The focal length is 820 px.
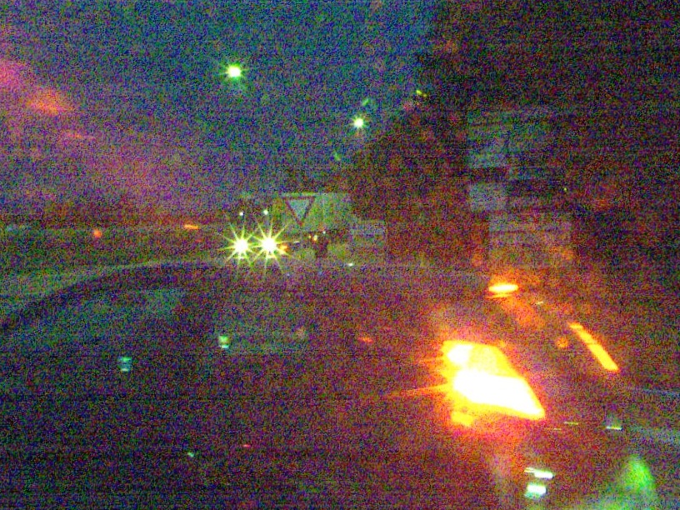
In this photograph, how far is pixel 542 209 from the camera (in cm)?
2718

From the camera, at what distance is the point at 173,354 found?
9.79 ft

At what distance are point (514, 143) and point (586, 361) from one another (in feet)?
77.7

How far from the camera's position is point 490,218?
103 feet

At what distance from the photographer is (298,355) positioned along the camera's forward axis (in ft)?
9.82

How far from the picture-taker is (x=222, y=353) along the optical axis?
2.95 metres

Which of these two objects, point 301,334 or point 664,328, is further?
point 664,328

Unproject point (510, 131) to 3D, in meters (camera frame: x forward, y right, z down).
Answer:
(26.07, 5.25, -3.73)

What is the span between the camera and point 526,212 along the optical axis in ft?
85.0

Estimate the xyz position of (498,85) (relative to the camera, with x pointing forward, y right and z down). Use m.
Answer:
(25.99, 4.89, -5.09)

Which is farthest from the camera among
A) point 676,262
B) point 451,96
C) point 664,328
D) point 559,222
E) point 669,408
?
point 451,96

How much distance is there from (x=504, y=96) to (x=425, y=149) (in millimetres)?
3329

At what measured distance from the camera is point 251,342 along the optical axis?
2919 mm

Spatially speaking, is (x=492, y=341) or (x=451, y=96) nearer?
(x=492, y=341)

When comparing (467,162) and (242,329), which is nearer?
(242,329)

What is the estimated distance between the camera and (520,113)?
84.9 feet

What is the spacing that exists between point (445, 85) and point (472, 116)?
1535 millimetres

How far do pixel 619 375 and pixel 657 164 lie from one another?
1804 centimetres

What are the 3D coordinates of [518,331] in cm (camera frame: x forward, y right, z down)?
(284, 60, 25)

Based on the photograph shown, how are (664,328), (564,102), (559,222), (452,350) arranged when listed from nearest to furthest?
(452,350), (664,328), (564,102), (559,222)

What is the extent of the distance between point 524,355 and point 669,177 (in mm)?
18375

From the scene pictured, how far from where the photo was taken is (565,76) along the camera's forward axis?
25.6 metres

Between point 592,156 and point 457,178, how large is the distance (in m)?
9.93
